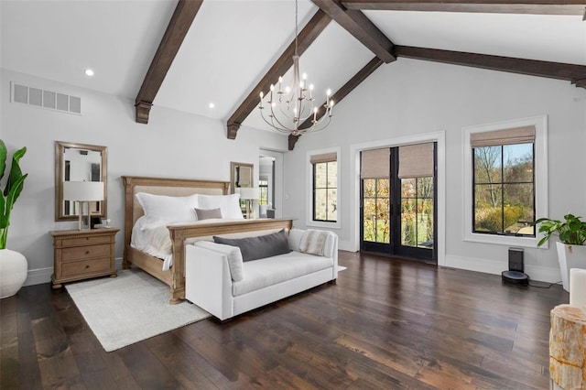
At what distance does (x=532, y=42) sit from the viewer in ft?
11.0

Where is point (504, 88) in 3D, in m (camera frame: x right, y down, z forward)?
(3.07, -1.55, 4.21)

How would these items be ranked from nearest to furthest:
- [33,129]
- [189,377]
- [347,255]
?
1. [189,377]
2. [33,129]
3. [347,255]

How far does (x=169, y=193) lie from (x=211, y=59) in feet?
7.59

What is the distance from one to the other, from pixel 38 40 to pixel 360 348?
4.88 m

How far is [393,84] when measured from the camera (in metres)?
5.42

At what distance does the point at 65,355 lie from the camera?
210 centimetres

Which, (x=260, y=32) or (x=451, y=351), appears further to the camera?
(x=260, y=32)

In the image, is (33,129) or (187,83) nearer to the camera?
(33,129)

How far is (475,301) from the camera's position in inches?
126

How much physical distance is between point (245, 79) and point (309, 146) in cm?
233

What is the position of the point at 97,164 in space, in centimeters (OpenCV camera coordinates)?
(-295, -46, 437)

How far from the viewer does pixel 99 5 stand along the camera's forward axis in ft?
10.7

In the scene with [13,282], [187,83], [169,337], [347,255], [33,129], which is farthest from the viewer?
[347,255]

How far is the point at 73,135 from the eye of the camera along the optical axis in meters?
4.16

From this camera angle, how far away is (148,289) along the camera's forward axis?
3537 millimetres

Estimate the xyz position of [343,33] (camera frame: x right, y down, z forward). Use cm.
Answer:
(83, -265, 475)

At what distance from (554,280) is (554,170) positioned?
145cm

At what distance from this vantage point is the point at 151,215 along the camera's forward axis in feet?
14.2

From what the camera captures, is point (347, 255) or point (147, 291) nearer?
point (147, 291)

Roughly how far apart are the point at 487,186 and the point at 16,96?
6.68 m

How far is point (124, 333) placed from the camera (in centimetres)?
241

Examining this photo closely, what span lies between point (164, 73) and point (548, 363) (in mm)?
5132
